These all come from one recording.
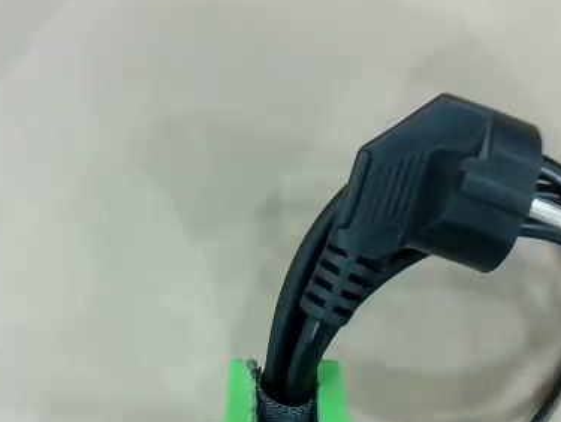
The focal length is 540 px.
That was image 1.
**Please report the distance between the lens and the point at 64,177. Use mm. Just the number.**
190

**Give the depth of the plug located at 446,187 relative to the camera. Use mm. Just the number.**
108

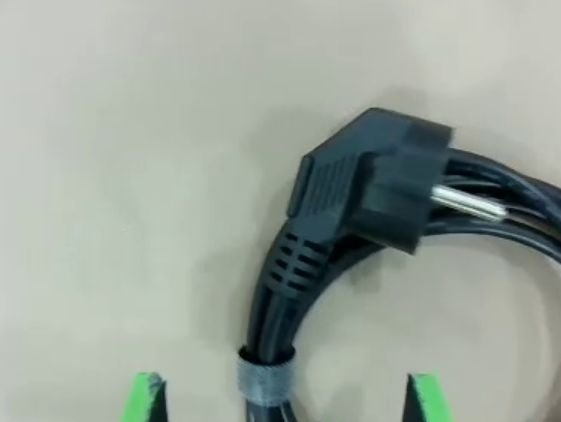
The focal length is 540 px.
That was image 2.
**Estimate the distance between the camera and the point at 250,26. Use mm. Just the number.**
161

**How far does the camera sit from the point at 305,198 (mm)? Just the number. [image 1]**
189

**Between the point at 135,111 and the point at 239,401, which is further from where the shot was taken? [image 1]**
point at 135,111

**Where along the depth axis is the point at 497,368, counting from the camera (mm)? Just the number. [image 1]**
200

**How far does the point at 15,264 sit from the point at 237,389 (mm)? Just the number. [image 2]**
93

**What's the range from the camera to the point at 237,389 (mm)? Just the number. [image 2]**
187

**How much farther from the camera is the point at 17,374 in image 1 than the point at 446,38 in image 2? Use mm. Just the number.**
48

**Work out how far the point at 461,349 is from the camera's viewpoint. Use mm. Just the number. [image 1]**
199

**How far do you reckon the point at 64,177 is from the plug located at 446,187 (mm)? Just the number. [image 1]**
140

